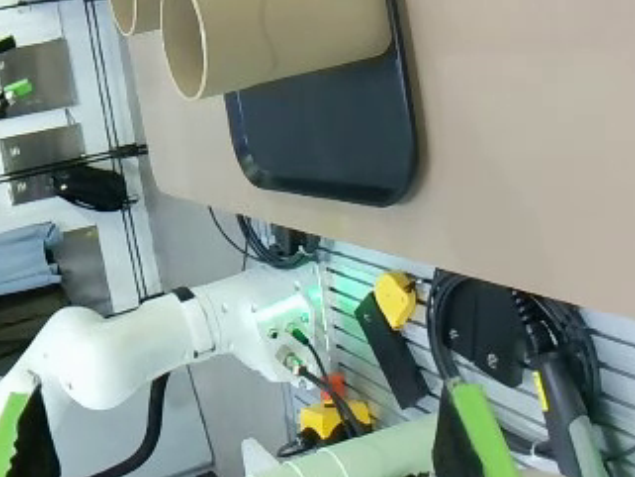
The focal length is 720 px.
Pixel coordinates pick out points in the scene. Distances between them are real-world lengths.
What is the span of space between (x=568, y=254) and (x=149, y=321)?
2.293 ft

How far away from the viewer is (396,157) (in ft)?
1.854

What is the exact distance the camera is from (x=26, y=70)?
3998mm

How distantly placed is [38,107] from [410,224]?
13.066 feet

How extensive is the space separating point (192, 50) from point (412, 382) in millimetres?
529

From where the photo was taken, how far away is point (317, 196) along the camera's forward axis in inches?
26.42

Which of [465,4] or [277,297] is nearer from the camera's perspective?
[465,4]

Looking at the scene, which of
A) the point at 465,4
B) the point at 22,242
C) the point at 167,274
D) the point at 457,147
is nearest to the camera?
the point at 465,4

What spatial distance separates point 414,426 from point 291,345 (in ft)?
0.886

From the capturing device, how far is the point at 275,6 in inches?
18.25

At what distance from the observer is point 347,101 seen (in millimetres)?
610

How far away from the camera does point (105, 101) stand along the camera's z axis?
4254 millimetres

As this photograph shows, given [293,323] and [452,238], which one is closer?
[452,238]

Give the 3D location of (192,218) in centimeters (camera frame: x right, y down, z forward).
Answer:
(-65.8, -10.3, 376.6)

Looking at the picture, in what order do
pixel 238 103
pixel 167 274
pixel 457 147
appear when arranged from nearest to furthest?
1. pixel 457 147
2. pixel 238 103
3. pixel 167 274

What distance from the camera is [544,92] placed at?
0.415 m

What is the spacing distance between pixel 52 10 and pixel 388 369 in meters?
3.886

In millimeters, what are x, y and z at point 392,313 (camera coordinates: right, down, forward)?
(93, 92, 873)

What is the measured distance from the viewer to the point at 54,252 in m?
4.192

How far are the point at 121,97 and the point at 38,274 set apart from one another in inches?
48.00

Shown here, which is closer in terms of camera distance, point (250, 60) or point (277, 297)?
point (250, 60)

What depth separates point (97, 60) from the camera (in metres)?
4.202

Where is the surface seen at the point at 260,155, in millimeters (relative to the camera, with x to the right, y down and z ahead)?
(-63, -92, 790)
